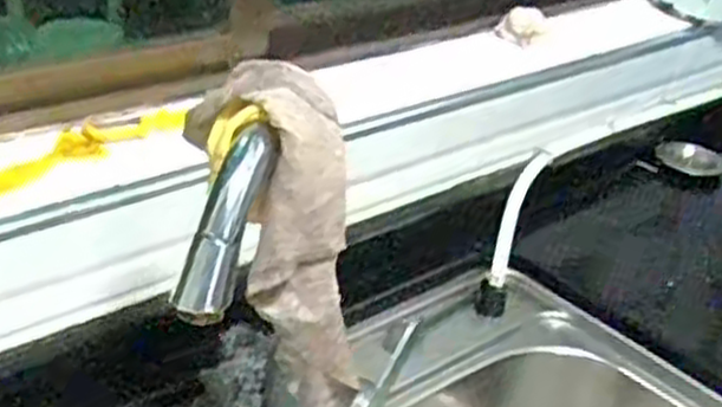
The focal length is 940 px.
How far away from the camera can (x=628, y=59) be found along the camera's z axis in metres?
1.099

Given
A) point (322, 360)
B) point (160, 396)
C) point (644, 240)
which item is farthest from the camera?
point (644, 240)

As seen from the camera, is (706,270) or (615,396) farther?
(706,270)

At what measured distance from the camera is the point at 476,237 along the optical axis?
949 millimetres

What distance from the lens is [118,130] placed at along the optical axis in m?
0.772

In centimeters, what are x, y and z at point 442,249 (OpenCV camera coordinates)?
(8.0, 4.5, 93.1)

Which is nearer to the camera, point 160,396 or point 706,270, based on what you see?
point 160,396

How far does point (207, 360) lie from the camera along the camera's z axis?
73.7 centimetres

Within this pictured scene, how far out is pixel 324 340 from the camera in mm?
563

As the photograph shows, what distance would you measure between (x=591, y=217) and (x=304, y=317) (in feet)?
2.075

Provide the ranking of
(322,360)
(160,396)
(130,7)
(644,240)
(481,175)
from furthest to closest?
(644,240), (481,175), (130,7), (160,396), (322,360)

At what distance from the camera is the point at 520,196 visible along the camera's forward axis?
102.3 cm

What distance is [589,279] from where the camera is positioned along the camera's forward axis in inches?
46.20

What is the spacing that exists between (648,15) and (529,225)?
0.298 meters

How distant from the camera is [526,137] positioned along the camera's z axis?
1021mm

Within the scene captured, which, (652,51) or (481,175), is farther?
(652,51)

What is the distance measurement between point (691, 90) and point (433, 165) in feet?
1.372

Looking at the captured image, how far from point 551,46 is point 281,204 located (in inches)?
25.41

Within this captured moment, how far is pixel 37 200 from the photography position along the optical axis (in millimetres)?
695

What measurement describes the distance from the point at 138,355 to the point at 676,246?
67.7 cm

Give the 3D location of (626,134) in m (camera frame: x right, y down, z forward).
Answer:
(0.317, -0.082, 1.138)

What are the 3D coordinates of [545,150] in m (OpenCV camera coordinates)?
(0.201, -0.057, 1.036)

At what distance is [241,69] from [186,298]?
14.5cm
